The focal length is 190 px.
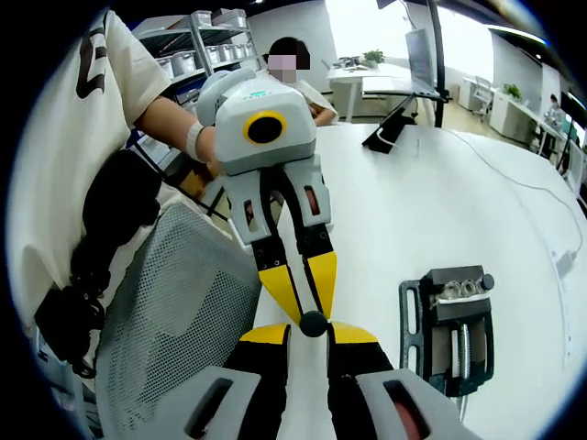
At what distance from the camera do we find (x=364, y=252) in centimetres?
26.1

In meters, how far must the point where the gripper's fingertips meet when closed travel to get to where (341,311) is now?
0.107

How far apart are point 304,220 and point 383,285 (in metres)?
0.152

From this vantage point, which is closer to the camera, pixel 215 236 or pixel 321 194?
pixel 321 194

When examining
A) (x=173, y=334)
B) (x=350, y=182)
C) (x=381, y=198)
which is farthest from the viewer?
(x=350, y=182)

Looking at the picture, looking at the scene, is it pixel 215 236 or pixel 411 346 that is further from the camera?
pixel 215 236

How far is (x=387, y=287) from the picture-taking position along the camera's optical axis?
223 mm

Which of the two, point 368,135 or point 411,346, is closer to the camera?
point 411,346

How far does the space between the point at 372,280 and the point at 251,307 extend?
0.586ft

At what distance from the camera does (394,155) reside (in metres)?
0.391

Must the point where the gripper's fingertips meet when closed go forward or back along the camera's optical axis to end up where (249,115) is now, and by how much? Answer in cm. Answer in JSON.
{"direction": "back", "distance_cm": 2.7}

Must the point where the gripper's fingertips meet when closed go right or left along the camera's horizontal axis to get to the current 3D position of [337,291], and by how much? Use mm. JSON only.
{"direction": "right", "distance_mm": 38}

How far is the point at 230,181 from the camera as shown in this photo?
14.6 centimetres

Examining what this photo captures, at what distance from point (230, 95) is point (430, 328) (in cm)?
27.4

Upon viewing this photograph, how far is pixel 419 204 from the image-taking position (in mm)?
291

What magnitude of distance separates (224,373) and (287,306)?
0.076 meters

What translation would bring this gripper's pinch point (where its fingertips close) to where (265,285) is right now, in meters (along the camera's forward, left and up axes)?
(0.003, 0.030, 0.025)

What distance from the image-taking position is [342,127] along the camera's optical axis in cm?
52.9

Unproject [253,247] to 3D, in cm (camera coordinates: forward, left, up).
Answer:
(13.6, 3.6, -1.1)

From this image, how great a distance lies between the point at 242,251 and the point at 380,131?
1.187 ft

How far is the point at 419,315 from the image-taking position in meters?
0.185

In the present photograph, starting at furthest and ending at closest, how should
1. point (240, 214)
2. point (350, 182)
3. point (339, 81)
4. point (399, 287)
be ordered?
point (339, 81) → point (350, 182) → point (399, 287) → point (240, 214)

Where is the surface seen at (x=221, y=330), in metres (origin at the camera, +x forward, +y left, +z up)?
(0.222, 0.111, -0.132)

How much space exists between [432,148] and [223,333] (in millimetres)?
592

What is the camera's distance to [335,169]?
0.395 m

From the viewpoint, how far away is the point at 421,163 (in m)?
0.358

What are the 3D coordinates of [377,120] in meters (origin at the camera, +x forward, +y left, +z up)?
(2.433, -1.106, 1.689)
